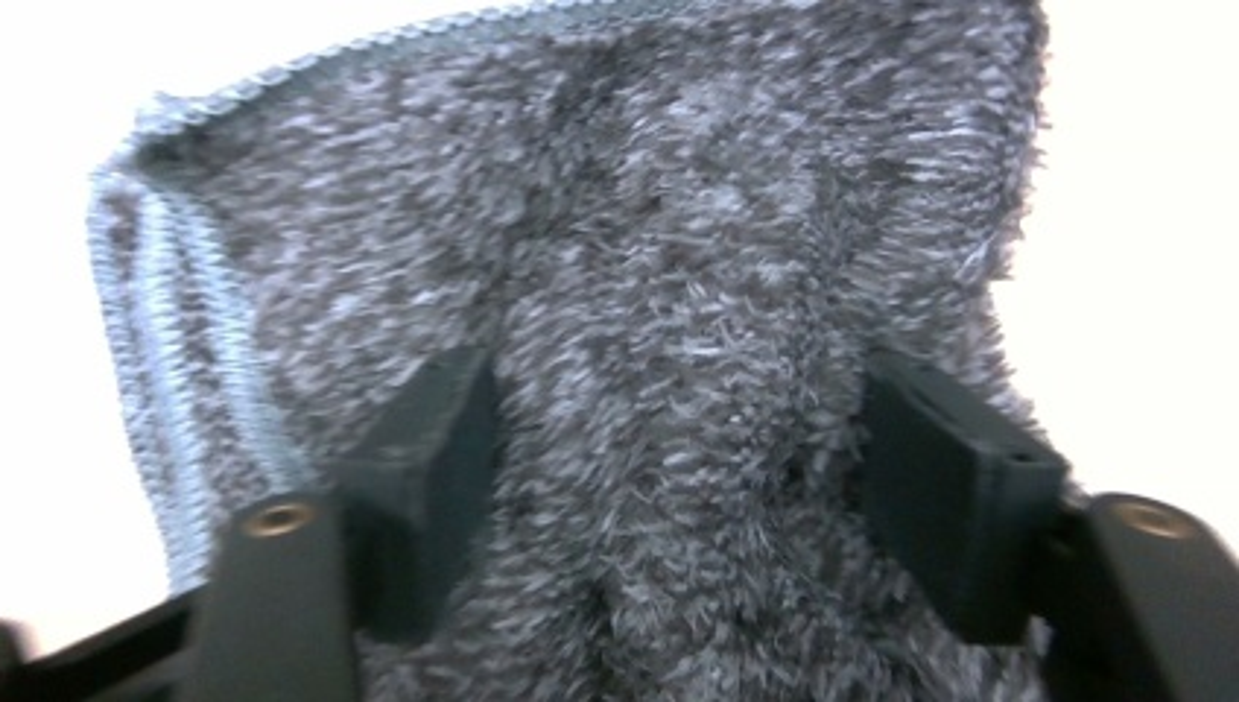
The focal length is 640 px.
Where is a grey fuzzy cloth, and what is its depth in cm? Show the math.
Location: (673, 197)
Edge pixels: (115, 351), (997, 351)
Apparent size = 997 − 115 = 882 px
True size ≈ 13.6 cm
Depth = focal length × true size ÷ apparent size = 640 × 13.6 ÷ 882 = 9.9 cm
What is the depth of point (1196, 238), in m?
0.125
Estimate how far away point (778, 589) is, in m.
0.088
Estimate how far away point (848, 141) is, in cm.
10.6
